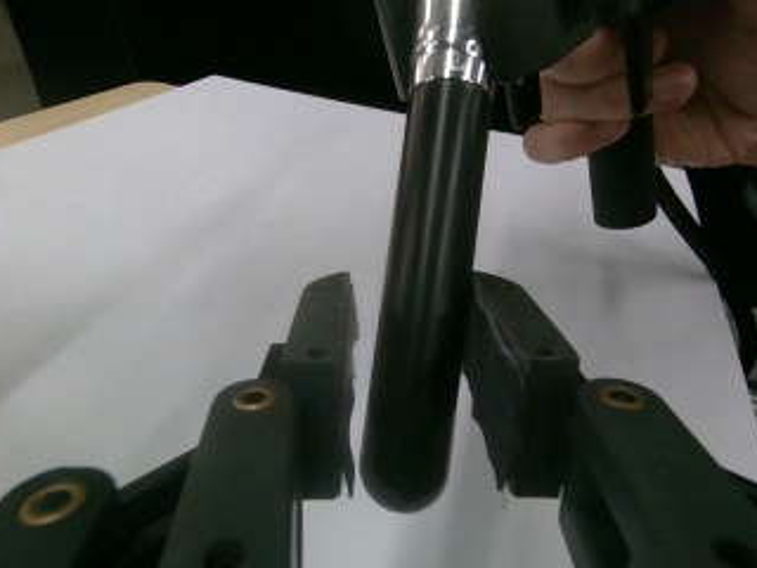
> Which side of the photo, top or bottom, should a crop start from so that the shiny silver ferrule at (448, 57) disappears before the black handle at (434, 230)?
top
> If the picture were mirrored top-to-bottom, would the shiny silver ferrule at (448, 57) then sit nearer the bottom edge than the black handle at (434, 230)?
yes
